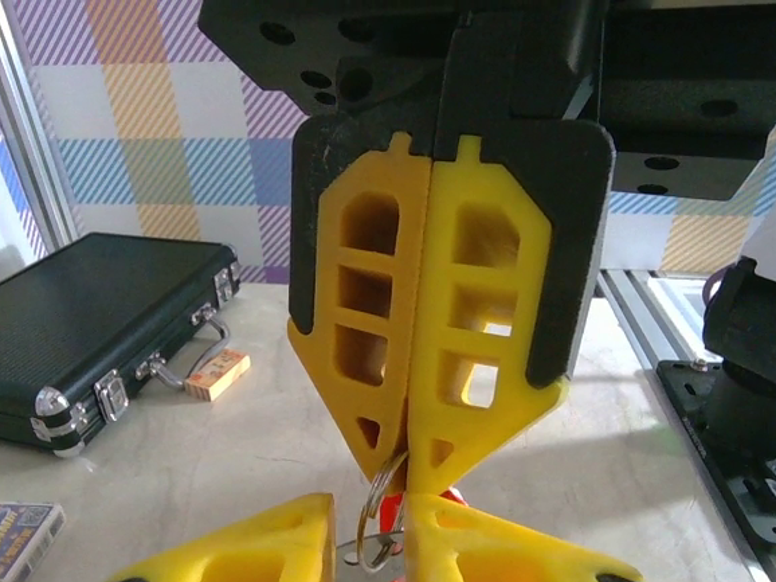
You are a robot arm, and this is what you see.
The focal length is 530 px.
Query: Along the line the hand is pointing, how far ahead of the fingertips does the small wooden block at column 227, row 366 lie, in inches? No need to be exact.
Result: 14 in
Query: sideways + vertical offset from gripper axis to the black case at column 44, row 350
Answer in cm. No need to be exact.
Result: Left: 26 cm, down: 13 cm
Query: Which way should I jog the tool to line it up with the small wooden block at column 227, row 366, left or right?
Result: Left
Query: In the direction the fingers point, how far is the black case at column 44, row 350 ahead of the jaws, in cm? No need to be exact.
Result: 31 cm
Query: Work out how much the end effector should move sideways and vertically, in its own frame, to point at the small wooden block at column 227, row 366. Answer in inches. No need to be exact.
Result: Left: 5 in, down: 7 in
